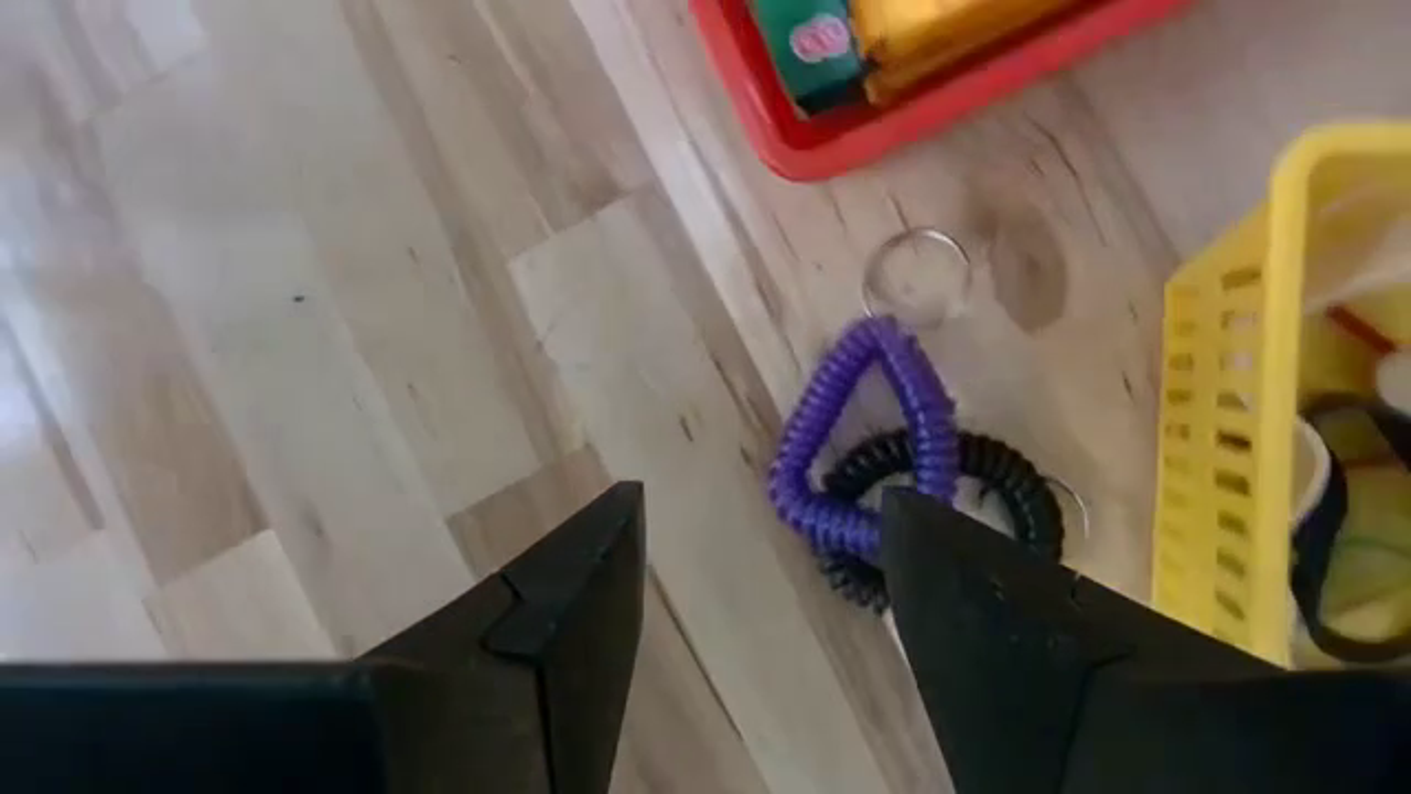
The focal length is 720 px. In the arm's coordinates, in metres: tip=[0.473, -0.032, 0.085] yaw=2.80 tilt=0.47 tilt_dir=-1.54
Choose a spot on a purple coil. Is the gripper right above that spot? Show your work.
Purple coil: at (841, 526)
Spot straight below the gripper: (795, 507)
Offset right in the picture ≈ 0.010 m
Offset up in the picture ≈ -0.003 m
Picture right, in the arm's axes = (cos(yaw), sin(yaw)) = (cos(2.80), sin(2.80)) = (-0.942, 0.335)
Picture up, in the arm's axes = (-sin(yaw), cos(yaw)) = (-0.335, -0.942)
Move = offset right × picture right + offset up × picture up = 0.010 × (-0.942, 0.335) + (-0.003) × (-0.335, -0.942) = (-0.008, 0.006) m
Target = tip + move = (0.473, -0.032) + (-0.008, 0.006) = (0.465, -0.026) m
Length of the move = √((-0.008)² + 0.006²) = 0.010 m
Lined up (within 0.02 m)? 0.010 < 0.02, so yes
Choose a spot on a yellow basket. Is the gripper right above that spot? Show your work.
Yellow basket: at (1339, 190)
Spot straight below the gripper: (795, 507)
Offset right in the picture ≈ 0.087 m
Offset up in the picture ≈ 0.052 m
Picture right, in the arm's axes = (cos(yaw), sin(yaw)) = (cos(2.80), sin(2.80)) = (-0.942, 0.335)
Picture up, in the arm's axes = (-sin(yaw), cos(yaw)) = (-0.335, -0.942)
Move = offset right × picture right + offset up × picture up = 0.087 × (-0.942, 0.335) + 0.052 × (-0.335, -0.942) = (-0.099, -0.020) m
Target = tip + move = (0.473, -0.032) + (-0.099, -0.020) = (0.374, -0.052) m
Length of the move = √((-0.099)² + (-0.020)²) = 0.101 m
Lined up (within 0.02 m)? 0.101 ≥ 0.02, so no
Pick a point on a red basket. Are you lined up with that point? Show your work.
Red basket: at (816, 146)
Spot straight below the gripper: (795, 507)
Offset right in the picture ≈ 0.008 m
Offset up in the picture ≈ 0.059 m
Picture right, in the arm's axes = (cos(yaw), sin(yaw)) = (cos(2.80), sin(2.80)) = (-0.942, 0.335)
Picture up, in the arm's axes = (-sin(yaw), cos(yaw)) = (-0.335, -0.942)
Move = offset right × picture right + offset up × picture up = 0.008 × (-0.942, 0.335) + 0.059 × (-0.335, -0.942) = (-0.027, -0.053) m
Target = tip + move = (0.473, -0.032) + (-0.027, -0.053) = (0.446, -0.085) m
Length of the move = √((-0.027)² + (-0.053)²) = 0.059 m
Lined up (within 0.02 m)? 0.059 ≥ 0.02, so no
